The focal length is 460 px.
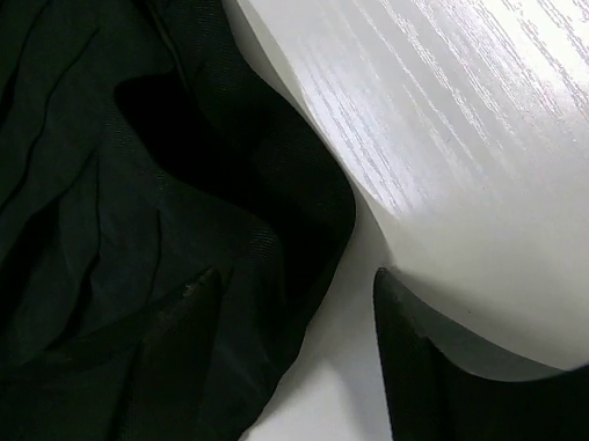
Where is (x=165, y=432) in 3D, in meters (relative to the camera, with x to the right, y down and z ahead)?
(-0.027, 0.045, 0.097)

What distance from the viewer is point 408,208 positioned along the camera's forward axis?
0.457 ft

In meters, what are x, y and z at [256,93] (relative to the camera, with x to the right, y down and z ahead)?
(-0.014, -0.046, 0.166)

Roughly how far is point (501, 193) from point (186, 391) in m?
0.096

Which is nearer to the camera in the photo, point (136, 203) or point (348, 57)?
point (348, 57)

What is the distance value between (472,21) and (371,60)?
0.105ft

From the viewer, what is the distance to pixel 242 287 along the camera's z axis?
0.576 feet

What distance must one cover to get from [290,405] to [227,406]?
35 millimetres

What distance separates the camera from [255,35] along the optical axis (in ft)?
0.552

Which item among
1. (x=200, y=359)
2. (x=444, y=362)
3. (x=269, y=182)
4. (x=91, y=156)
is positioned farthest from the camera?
(x=91, y=156)

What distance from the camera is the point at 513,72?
0.371 ft

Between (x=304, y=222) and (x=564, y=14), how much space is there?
0.317 feet

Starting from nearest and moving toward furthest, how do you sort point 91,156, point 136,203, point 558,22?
1. point 558,22
2. point 136,203
3. point 91,156

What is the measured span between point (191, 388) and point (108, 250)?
0.534ft

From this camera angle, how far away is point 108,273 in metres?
0.264

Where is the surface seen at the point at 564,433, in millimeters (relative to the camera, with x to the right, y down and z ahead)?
(26, 20, 42)

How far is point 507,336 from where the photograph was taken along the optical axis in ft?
0.413

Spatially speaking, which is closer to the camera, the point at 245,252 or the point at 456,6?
the point at 456,6

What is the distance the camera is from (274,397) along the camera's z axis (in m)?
0.197

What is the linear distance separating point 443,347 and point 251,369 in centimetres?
11.9

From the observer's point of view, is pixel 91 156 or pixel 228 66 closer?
pixel 228 66

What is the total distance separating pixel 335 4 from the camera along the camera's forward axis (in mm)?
144

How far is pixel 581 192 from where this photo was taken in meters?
0.108
